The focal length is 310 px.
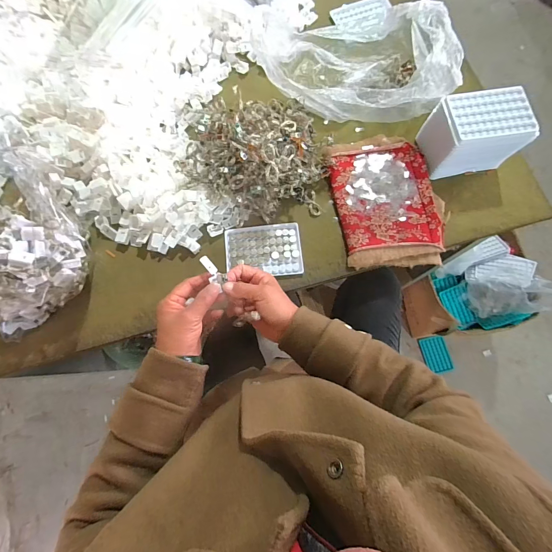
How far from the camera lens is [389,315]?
0.564 meters

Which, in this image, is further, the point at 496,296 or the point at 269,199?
the point at 496,296

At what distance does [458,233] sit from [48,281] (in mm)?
660

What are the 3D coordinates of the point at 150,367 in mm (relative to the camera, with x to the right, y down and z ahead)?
(-148, 108, 366)

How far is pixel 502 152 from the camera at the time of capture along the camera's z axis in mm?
514

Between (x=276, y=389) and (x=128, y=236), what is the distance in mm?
370

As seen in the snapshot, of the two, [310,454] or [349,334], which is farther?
[349,334]

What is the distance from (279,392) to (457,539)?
0.205m

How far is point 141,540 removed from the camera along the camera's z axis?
23.0 centimetres

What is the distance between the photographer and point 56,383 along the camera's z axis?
45.98 inches

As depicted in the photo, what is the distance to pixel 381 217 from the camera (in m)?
0.531

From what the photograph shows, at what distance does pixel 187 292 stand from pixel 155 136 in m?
0.332

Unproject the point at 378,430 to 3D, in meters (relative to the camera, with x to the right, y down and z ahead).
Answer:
(0.086, 0.130, 0.260)

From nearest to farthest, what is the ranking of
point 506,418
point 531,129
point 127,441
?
point 127,441 → point 531,129 → point 506,418

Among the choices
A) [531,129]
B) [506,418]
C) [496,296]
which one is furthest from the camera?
[506,418]

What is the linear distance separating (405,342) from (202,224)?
0.905m

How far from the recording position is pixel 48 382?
1.167m

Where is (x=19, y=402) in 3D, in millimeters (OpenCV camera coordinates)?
(-934, 460, 1130)

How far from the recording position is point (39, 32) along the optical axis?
2.047ft

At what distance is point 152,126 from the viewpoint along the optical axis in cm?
57.5

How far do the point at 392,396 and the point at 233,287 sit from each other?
24.1 cm

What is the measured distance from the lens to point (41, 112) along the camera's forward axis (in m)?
0.580

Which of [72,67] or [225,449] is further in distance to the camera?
[72,67]
